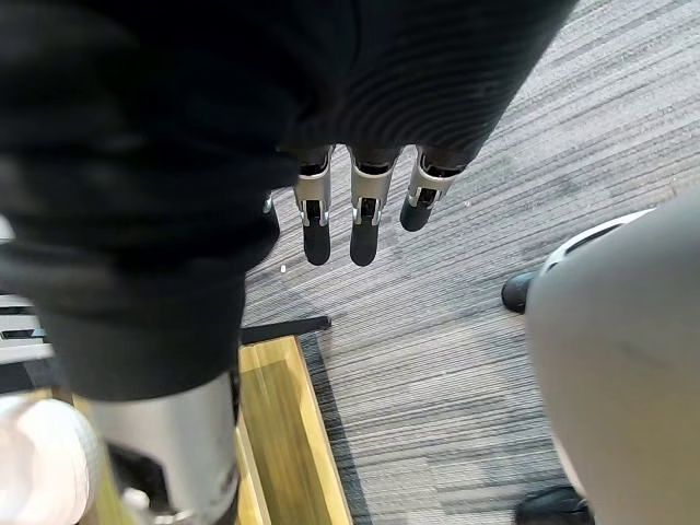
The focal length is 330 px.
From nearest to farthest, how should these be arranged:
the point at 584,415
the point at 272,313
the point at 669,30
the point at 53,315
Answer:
the point at 53,315 < the point at 584,415 < the point at 669,30 < the point at 272,313

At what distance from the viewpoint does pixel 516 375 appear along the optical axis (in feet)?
1.647

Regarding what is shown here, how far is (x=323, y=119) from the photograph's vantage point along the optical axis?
6.6 cm

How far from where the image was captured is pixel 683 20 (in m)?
0.417

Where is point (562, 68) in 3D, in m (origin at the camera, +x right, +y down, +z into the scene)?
(0.324, -0.303, 0.479)

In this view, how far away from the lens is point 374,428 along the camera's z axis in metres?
0.597

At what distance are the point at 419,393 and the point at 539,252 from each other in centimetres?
29.5

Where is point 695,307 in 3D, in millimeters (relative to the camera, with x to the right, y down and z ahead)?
(127, 11, 116)

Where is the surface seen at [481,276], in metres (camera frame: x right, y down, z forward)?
(0.223, 0.001, 0.524)

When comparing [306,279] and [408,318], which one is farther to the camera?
[306,279]

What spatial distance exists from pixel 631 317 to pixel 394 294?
450mm

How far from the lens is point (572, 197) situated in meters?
0.474

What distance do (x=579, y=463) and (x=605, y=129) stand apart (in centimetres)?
49.6

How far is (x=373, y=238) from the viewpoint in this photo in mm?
165

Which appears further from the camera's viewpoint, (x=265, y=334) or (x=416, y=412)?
(x=416, y=412)

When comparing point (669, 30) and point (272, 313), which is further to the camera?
point (272, 313)

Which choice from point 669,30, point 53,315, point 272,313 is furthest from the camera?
point 272,313

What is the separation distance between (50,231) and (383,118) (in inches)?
2.37

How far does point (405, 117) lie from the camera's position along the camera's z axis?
7.0 cm

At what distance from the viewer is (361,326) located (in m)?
0.609

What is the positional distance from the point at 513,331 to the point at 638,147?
302 mm

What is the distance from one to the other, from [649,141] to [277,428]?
2.269 feet

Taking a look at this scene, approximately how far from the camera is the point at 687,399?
0.111 m
